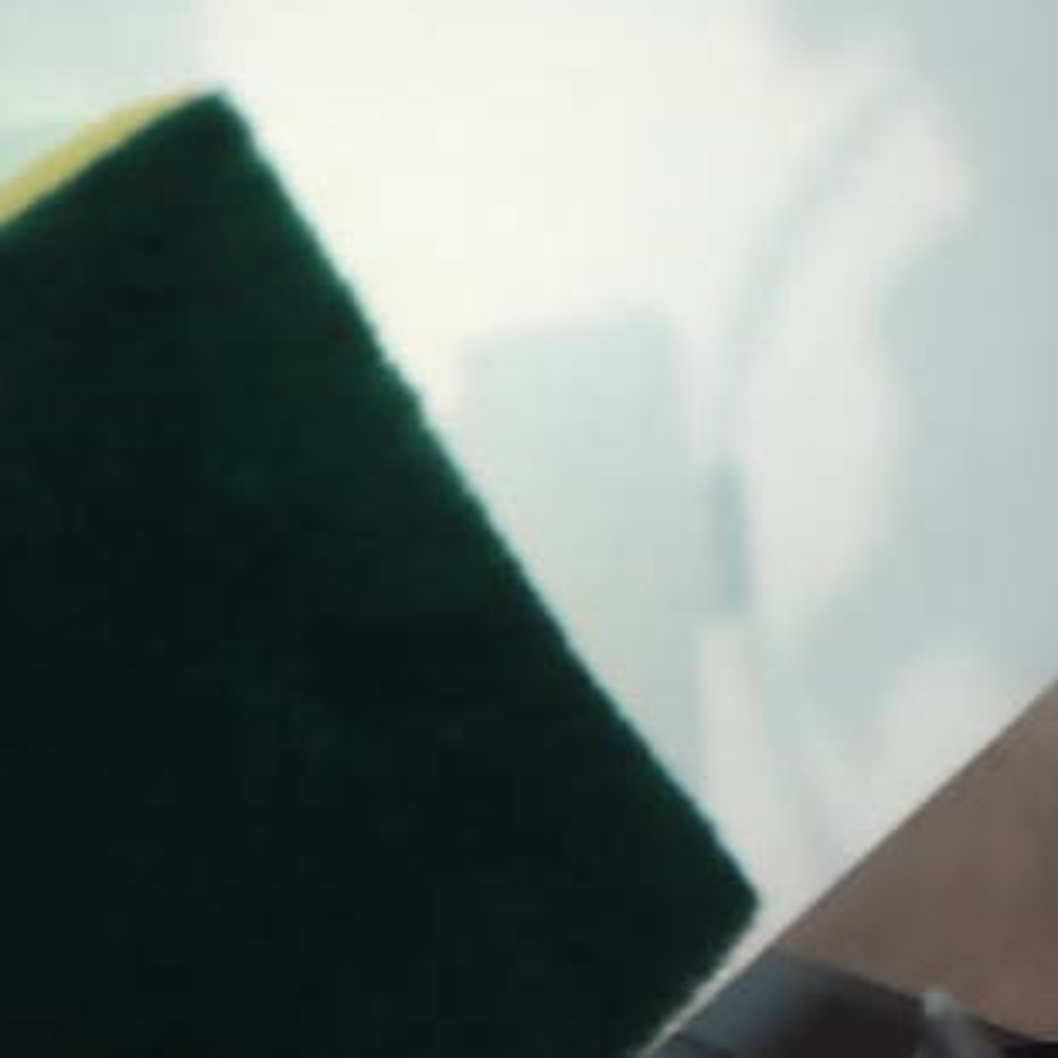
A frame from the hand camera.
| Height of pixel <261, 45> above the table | 0.0 in |
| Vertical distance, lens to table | 5.9 in |
